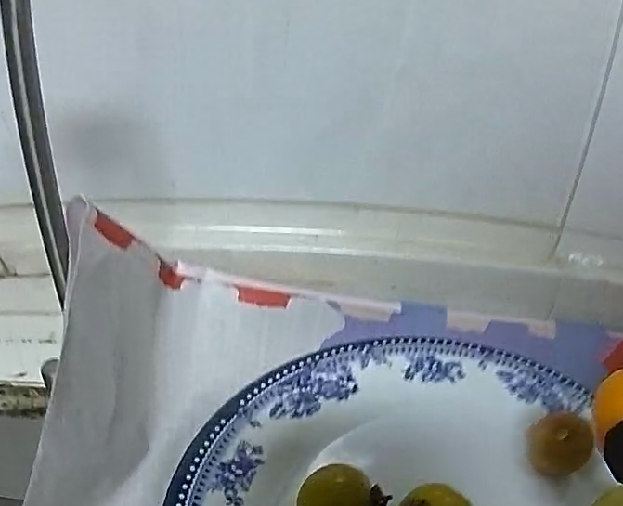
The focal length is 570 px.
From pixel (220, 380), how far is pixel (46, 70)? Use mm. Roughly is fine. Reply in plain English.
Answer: It's about 170 millimetres.
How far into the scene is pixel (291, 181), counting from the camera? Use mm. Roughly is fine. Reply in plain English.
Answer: Around 278 millimetres.
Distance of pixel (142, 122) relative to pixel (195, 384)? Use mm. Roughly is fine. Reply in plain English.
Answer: I get 126 millimetres.
